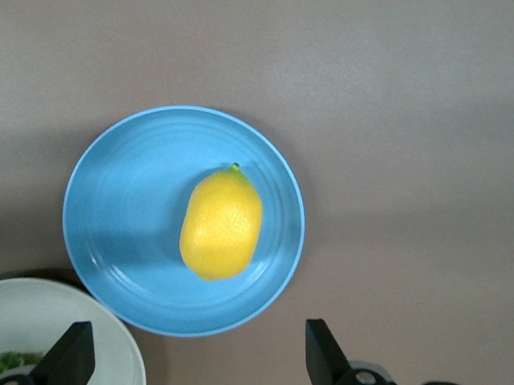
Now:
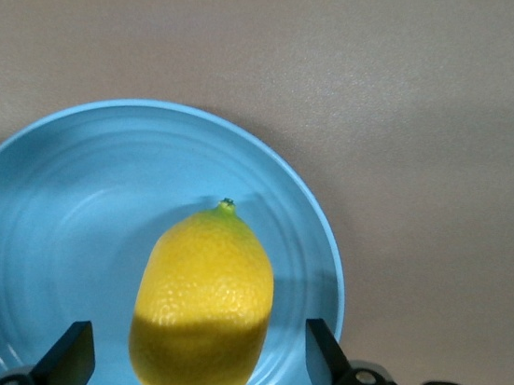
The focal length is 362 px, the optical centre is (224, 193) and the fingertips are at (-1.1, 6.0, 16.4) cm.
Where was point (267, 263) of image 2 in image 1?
[258, 198]
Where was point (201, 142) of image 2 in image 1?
[219, 129]
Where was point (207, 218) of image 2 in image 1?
[224, 173]
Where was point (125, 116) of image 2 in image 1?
[172, 115]
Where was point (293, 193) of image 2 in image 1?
[275, 161]
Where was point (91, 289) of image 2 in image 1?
[151, 220]
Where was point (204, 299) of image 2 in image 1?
[224, 215]
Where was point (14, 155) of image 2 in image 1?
[107, 139]
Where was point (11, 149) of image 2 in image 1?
[107, 136]
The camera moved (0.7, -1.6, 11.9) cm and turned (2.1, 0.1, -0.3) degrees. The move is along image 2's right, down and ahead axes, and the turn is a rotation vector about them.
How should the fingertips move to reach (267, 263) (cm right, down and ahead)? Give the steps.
Match in image 1: (258, 198)
Lens distortion: small
Without the rotation = (258, 198) rotated by (-2.1, -0.1, 0.3) degrees = (257, 211)
Disparity in y = 211 - 263 = -52 px
Pixels from centre = 211 - 193 = 18 px
Depth = (focal length × move down - pixels from centre × move ahead) / disparity = (362 × (-1.6) - 18 × 11.9) / (-52) = (-579.2 - 214.2) / (-52) = -793.4 / (-52) = 15.3 cm
Right of the camera = (x - centre x) × depth / focal length = (267 - 224) × 15.3 / 362 = 1.8 cm
Down from the camera = (y - centre y) × depth / focal length = (263 - 193) × 15.3 / 362 = 3.0 cm
Offset = (right, down, depth) - fingertips = (1.8, 3.0, 15.3) - (-1.1, 6.0, 16.4) = (2.9, -3.0, -1.1) cm
If I closed now, would that point be between the fingertips? no
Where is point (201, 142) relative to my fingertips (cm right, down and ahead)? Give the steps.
Match in image 1: (219, 129)
Lens distortion: small
Without the rotation = (219, 129) rotated by (-2.1, -0.1, 0.3) degrees = (219, 143)
Disparity in x = 219 - 201 = 18 px
Pixels from centre = 219 - 224 = -5 px
Depth = (focal length × move right - pixels from centre × move ahead) / disparity = (362 × 0.7 - (-5) × 11.9) / 18 = (253.4 - (-59.5)) / 18 = 312.9 / 18 = 17.4 cm
Right of the camera = (x - centre x) × depth / focal length = (201 - 224) × 17.4 / 362 = -1.1 cm
Down from the camera = (y - centre y) × depth / focal length = (142 - 193) × 17.4 / 362 = -2.5 cm
Offset = (right, down, depth) - fingertips = (-1.1, -2.5, 17.4) - (-1.1, 6.0, 16.4) = (0.0, -8.5, 1.0) cm
If I closed now, would that point be between the fingertips? no
